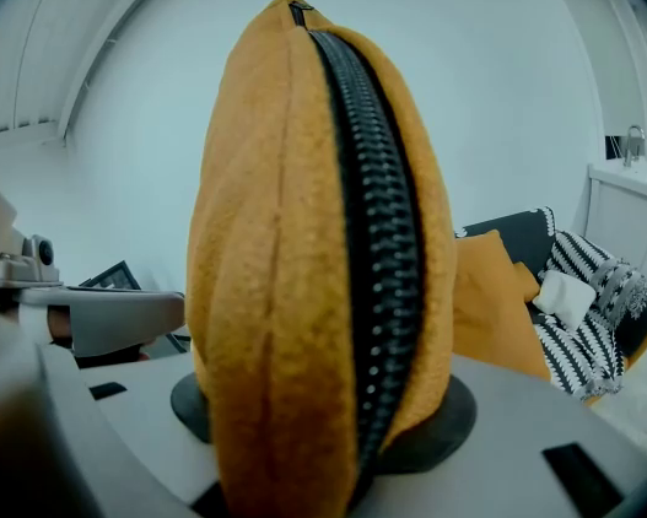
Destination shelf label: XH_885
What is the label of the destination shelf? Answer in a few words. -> XH_885
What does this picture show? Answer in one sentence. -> A yellow-orange fabric pouch with a large black zipper stands upright up close on a light grey surface, with cushions and a patterned throw in a white-walled room behind it.
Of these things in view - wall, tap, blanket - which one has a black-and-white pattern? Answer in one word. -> Blanket
What's the 3D distance the pillow at (317, 260) to the surface at (194, 145), in mm? Reply in plain English. -> 1023 millimetres or so.
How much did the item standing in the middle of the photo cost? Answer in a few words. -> Can't tell from the photo
